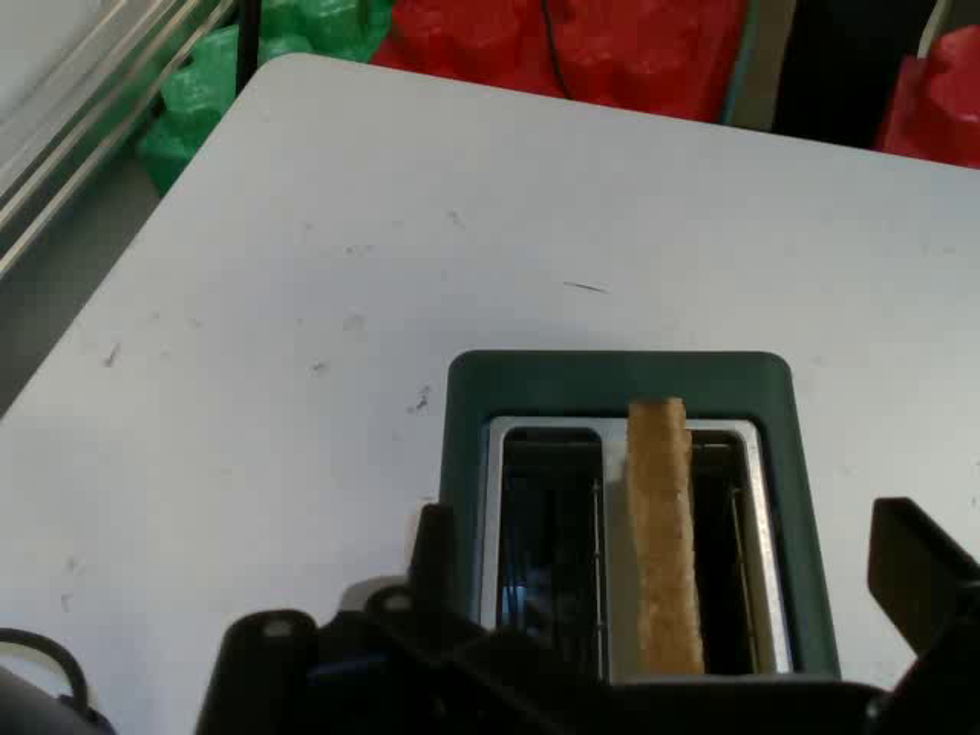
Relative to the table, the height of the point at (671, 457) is 20.6cm.
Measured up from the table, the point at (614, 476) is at 15.8cm.
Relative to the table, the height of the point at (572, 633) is 7.9cm.
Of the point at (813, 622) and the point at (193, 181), the point at (813, 622) is higher.
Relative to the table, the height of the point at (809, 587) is 15.8cm.
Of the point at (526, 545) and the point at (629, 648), the point at (526, 545) is lower.
